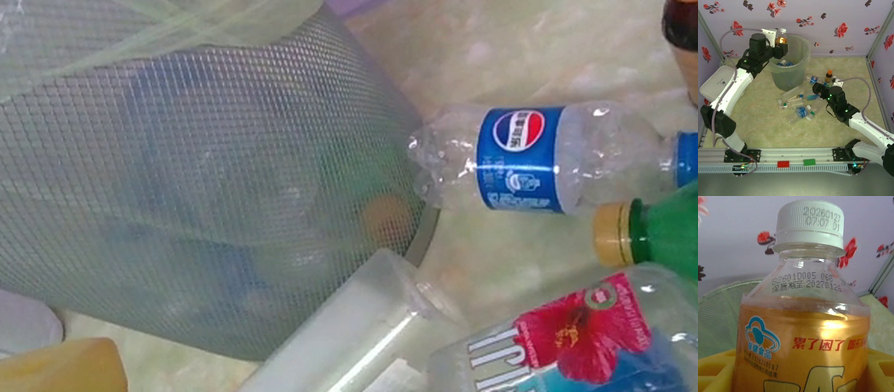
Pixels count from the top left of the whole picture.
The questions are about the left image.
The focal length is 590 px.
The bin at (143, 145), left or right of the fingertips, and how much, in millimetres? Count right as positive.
-101
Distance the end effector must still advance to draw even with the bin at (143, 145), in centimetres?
13.2
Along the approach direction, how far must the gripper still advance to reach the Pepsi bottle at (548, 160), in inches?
7.2
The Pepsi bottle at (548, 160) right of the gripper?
yes
